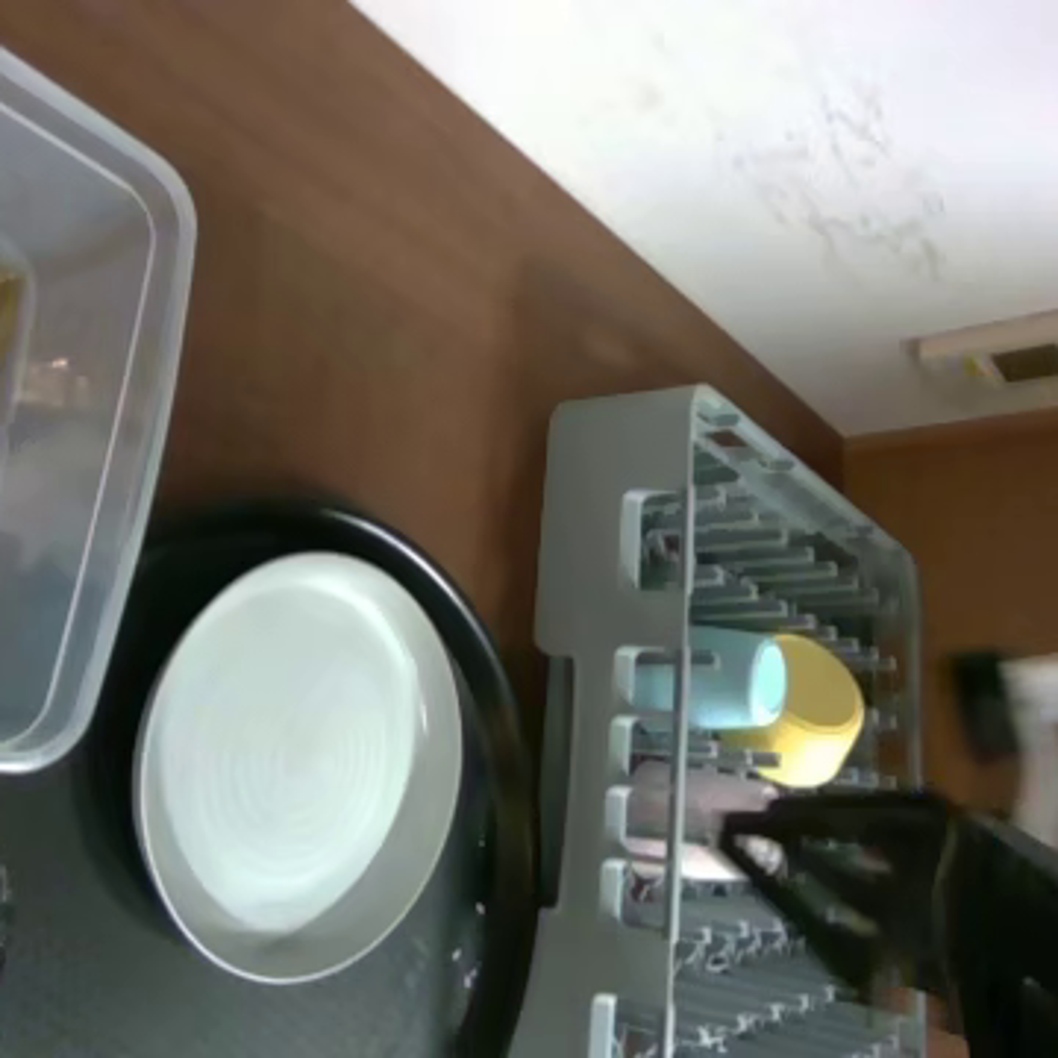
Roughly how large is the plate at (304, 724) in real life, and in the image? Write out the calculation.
Actual size ≈ 18.6 cm
Edges: (298, 556), (298, 980)
Size in pixels = 980 - 556 = 424 px
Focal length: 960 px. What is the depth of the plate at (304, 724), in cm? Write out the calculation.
Depth = focal length · actual size / size in pixels = 960 · 18.6 / 424 = 42.1 cm
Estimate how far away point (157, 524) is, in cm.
38.5
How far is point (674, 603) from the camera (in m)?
0.552
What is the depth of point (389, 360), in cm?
52.4
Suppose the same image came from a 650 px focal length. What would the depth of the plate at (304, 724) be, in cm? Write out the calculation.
Depth = focal length · actual size / size in pixels = 650 · 18.6 / 424 = 28.5 cm
